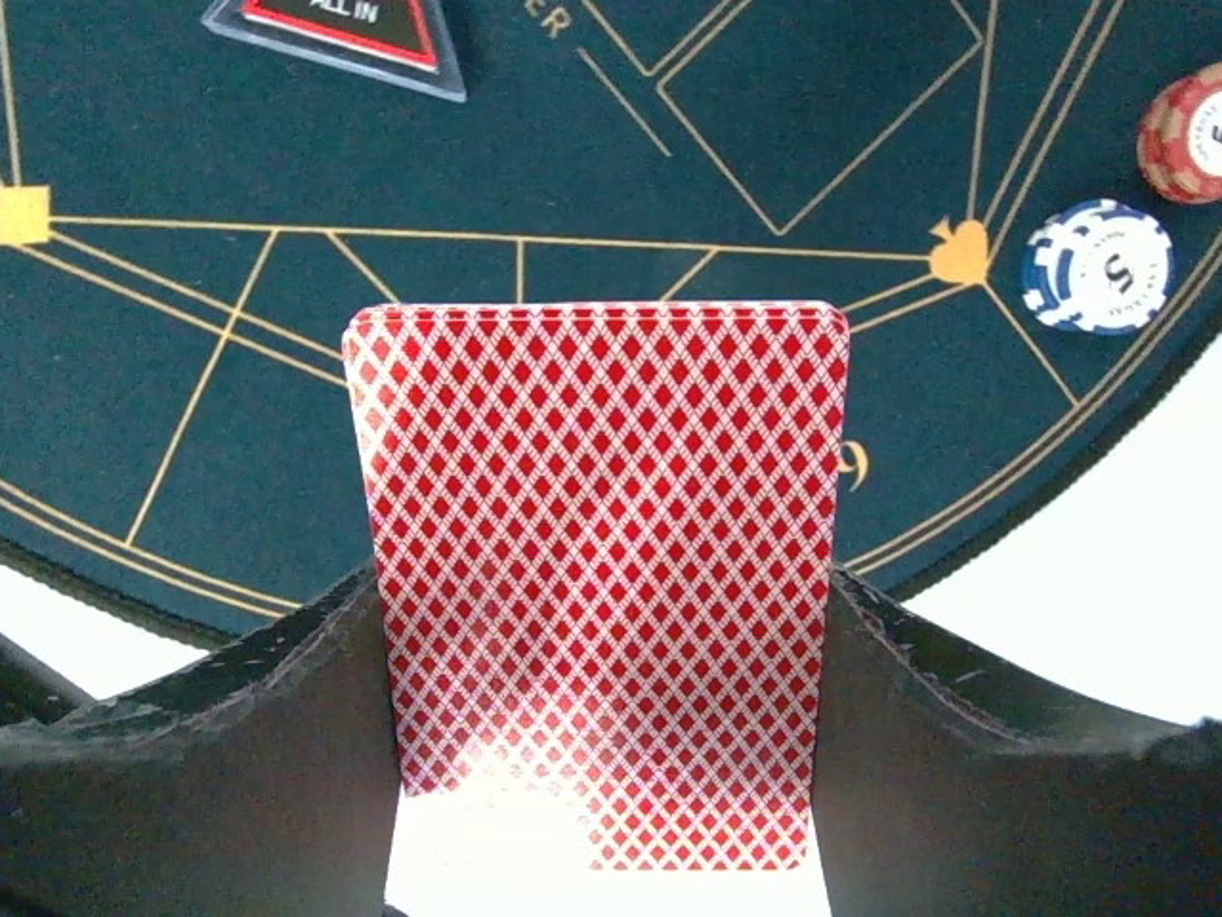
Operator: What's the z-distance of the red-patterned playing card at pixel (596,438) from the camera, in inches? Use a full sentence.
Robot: The red-patterned playing card at pixel (596,438) lies at roughly 4.2 inches from the camera.
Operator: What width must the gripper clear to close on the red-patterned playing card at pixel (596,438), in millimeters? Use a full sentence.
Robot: The width of the red-patterned playing card at pixel (596,438) is 62 millimeters.
